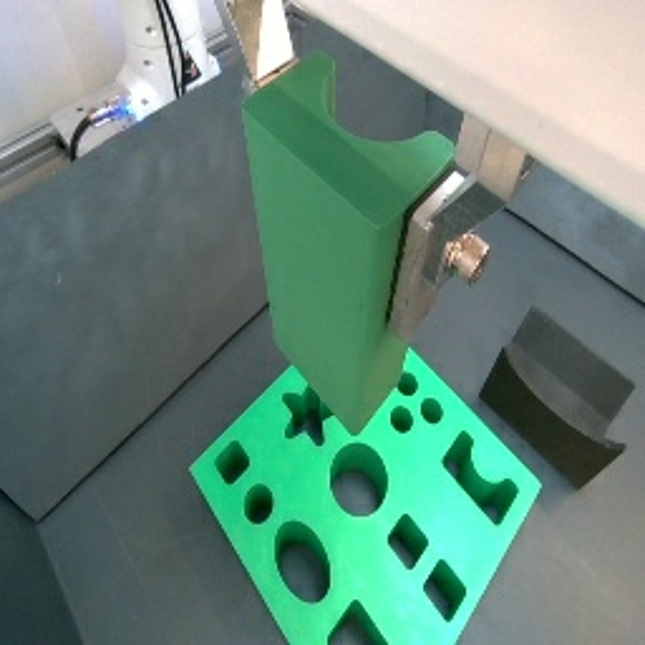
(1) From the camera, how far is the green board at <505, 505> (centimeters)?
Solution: 37 cm
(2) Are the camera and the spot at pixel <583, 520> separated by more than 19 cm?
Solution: Yes
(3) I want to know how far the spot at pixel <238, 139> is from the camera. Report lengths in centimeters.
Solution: 41 cm
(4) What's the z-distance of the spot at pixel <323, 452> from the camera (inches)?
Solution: 15 in
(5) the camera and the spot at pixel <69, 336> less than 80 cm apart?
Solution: Yes
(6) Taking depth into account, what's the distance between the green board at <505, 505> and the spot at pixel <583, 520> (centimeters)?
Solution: 9 cm
